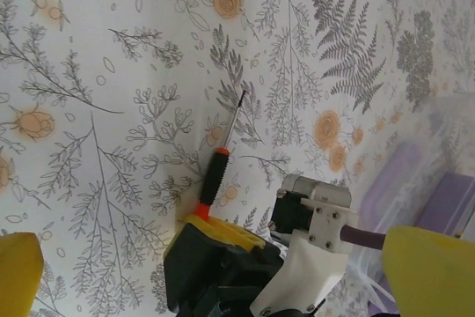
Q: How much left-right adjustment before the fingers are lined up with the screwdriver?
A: 0.3 inches to the right.
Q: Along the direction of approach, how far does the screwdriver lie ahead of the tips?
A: 6.5 inches along the approach axis.
